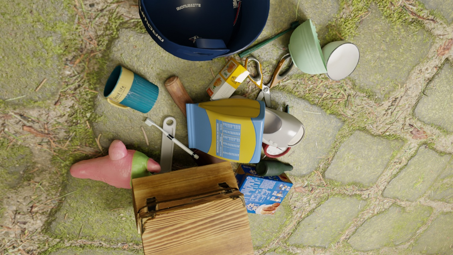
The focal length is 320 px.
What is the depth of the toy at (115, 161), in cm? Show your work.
Edges: (69, 171), (160, 167)
Actual size across the line of sight: about 24.7 cm
Apparent size = sqrt((160 - 69)^2 + (171 - 167)^2) = 91 px
Depth = focal length * actual size / apparent size = 320 * 24.7 / 91 = 86.9 cm
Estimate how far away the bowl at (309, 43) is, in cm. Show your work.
Edges: (306, 20), (322, 73)
Actual size across the line of sight: about 15.1 cm
Apparent size = sqrt((322 - 306)^2 + (73 - 20)^2) = 55 px
Depth = focal length * actual size / apparent size = 320 * 15.1 / 55 = 87.9 cm
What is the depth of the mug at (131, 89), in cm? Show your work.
Edges: (107, 80), (154, 104)
Actual size across the line of sight: about 13.0 cm
Apparent size = sqrt((154 - 107)^2 + (104 - 80)^2) = 53 px
Depth = focal length * actual size / apparent size = 320 * 13.0 / 53 = 78.5 cm
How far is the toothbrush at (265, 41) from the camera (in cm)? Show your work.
Edges: (239, 56), (298, 22)
Actual size across the line of sight: about 18.6 cm
Apparent size = sqrt((298 - 239)^2 + (56 - 22)^2) = 68 px
Depth = focal length * actual size / apparent size = 320 * 18.6 / 68 = 87.5 cm
